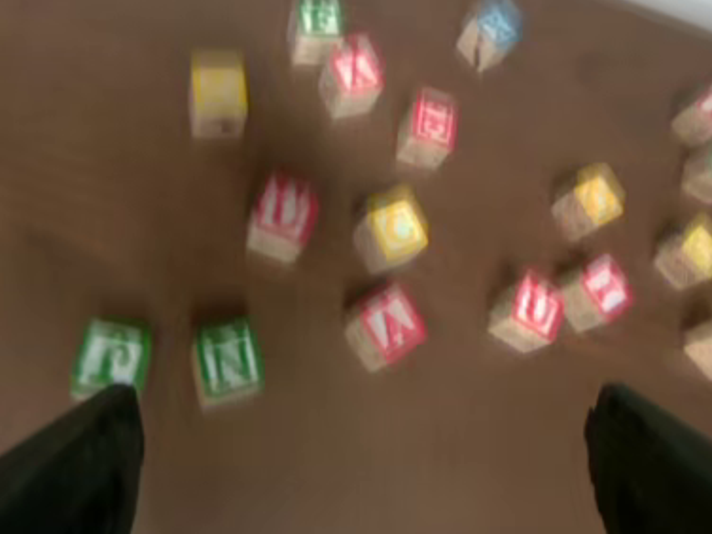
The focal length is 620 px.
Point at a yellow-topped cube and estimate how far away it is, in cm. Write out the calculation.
Location: (218, 78)
Edge pixels: (192, 94), (247, 94)
Span in pixels = 247 − 192 = 55 px
Actual span ≈ 3.1 cm
Depth = focal length × actual span / span in pixels = 620 × 3.1 / 55 = 34.9 cm
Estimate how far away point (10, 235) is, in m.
0.32
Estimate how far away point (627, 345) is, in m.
0.41
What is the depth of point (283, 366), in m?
0.34
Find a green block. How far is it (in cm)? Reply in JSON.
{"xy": [320, 14], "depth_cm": 40.5}
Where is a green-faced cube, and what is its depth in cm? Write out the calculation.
Location: (114, 353)
Edge pixels: (78, 357), (146, 364)
Span in pixels = √((146 − 78)² + (364 − 357)²) = 68 px
Actual span ≈ 3.0 cm
Depth = focal length × actual span / span in pixels = 620 × 3.0 / 68 = 27.4 cm
